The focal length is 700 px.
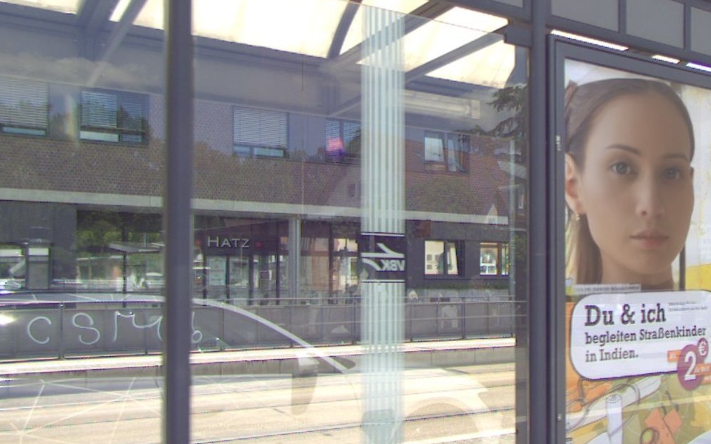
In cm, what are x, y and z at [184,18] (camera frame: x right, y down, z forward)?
(-52, -60, 222)

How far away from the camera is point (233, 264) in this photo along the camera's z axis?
26.0 metres

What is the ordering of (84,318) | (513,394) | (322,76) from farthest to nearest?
1. (84,318)
2. (513,394)
3. (322,76)

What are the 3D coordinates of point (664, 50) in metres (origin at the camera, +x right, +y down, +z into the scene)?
(1.33, -0.71, 3.06)

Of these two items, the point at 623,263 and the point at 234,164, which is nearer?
the point at 623,263

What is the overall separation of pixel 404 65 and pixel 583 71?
885 mm

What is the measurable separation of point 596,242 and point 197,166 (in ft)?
70.0

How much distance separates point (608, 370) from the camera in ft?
9.41

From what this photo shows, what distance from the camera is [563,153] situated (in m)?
2.82

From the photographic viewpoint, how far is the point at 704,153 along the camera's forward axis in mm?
3254

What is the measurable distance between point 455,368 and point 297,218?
13929 mm

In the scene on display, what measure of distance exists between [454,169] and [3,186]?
1589 cm

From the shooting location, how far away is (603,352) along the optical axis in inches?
112

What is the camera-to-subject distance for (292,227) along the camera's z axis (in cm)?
2498

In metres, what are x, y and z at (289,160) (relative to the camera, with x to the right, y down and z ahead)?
(-2.28, -2.04, 24.81)

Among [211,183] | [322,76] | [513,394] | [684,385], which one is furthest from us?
[211,183]

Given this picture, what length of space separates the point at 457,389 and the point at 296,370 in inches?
119

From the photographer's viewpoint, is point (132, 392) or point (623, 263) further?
point (132, 392)

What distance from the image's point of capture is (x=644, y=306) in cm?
290

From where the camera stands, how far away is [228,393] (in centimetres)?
994

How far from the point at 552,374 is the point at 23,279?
834 inches

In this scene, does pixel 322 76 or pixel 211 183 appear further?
pixel 211 183

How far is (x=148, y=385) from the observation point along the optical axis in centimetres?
1025
